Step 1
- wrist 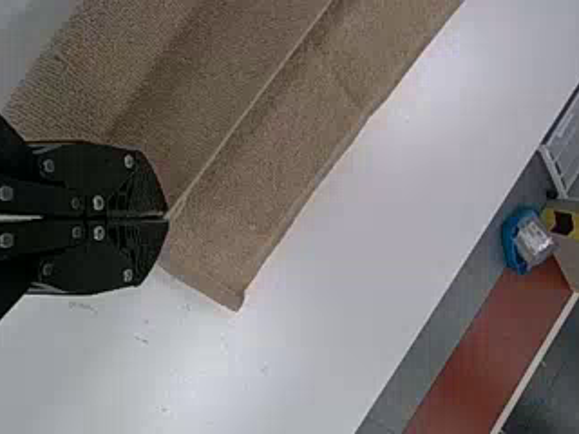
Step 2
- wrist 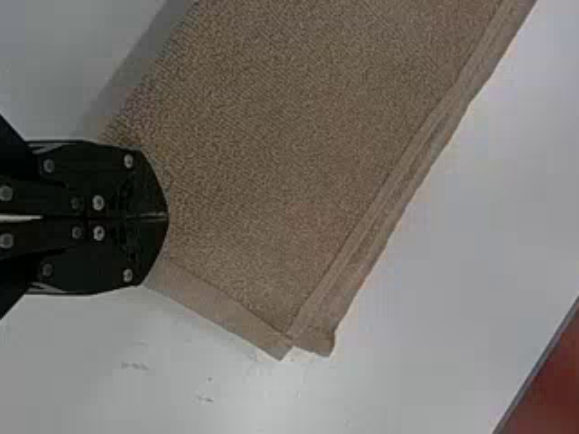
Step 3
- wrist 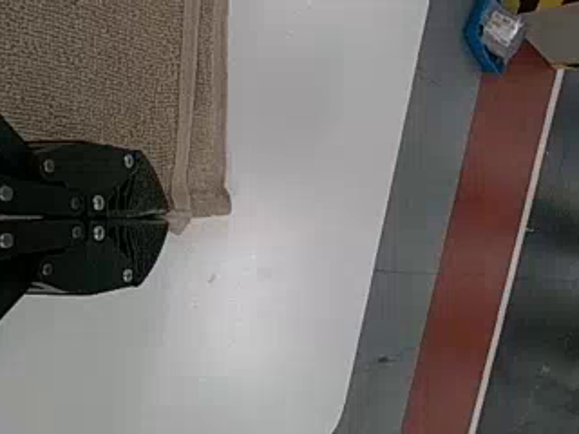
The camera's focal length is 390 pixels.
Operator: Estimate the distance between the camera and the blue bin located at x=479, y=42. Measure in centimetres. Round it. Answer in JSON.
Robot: {"result_cm": 170}
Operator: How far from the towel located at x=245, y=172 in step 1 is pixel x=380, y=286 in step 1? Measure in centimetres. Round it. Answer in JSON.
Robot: {"result_cm": 19}
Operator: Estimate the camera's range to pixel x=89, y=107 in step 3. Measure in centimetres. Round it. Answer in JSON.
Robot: {"result_cm": 19}
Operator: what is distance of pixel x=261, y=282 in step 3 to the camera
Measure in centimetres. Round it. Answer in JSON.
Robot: {"result_cm": 28}
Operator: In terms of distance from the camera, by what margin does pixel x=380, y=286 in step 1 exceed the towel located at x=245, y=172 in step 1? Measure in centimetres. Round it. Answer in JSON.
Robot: {"result_cm": 11}
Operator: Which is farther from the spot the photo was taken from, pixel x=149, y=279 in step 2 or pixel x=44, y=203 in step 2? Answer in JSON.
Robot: {"result": "pixel x=149, y=279 in step 2"}
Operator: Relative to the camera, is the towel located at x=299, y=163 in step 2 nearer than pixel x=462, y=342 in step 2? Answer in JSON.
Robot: {"result": true}
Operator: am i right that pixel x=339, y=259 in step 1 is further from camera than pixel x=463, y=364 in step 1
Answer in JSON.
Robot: {"result": false}
